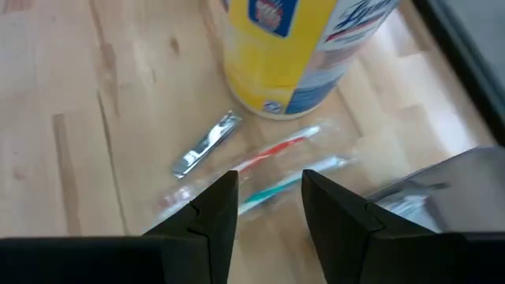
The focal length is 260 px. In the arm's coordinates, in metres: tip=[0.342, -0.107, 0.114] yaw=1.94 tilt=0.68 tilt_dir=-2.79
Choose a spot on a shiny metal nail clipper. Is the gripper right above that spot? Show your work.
Shiny metal nail clipper: pixel (222, 129)
Where the gripper would land: (261, 207)
Error right in the picture: about -0.037 m
Error up in the picture: about 0.070 m
Picture right, in the arm's axes = (cos(yaw), sin(yaw)) = (cos(1.94), sin(1.94)) = (-0.361, 0.933)
Picture up, in the arm's axes = (-sin(yaw), cos(yaw)) = (-0.933, -0.361)
Move = error right * picture right + error up * picture up = -0.037 * (-0.361, 0.933) + 0.070 * (-0.933, -0.361) = (-0.052, -0.060) m
New position = tip + move = (0.342, -0.107) + (-0.052, -0.060) = (0.290, -0.167) m
Length of the move = sqrt((-0.052)^2 + (-0.060)^2) = 0.079 m
Lined up (within 0.02 m)? 0.079 >= 0.02, so no
